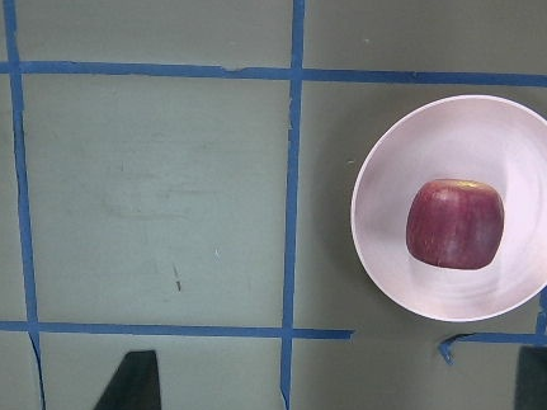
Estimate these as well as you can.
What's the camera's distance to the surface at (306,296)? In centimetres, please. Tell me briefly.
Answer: In this image, the depth of the surface at (306,296) is roughly 53.9 cm.
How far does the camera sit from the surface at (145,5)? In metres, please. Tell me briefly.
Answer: Seen from the camera, the surface at (145,5) lies at a depth of 0.490 m.
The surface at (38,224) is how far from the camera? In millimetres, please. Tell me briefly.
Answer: Measured from the camera, the surface at (38,224) is 531 mm away.
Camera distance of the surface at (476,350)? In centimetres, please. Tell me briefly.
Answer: The range from the camera to the surface at (476,350) is 54.6 cm.
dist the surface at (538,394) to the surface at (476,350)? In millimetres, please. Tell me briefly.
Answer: Straight-line distance, the surface at (538,394) to the surface at (476,350): 449 mm.
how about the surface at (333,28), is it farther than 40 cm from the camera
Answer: Yes
